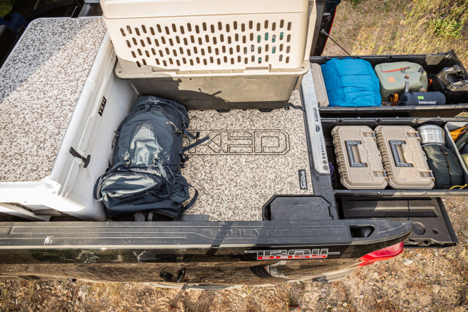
[request] How far back from the lens is the gray backpack? [m] Digits only.
[reply] 1.51
[request] Q: distance between the tan plastic container located at [358, 158] and the black pouch located at [422, 98]? [m] Digits only.
[reply] 0.75
[request] As seen in the photo, which lies farther from the camera: the spot at [57, 34] or the tan plastic container located at [358, 158]?
[reply] tan plastic container located at [358, 158]
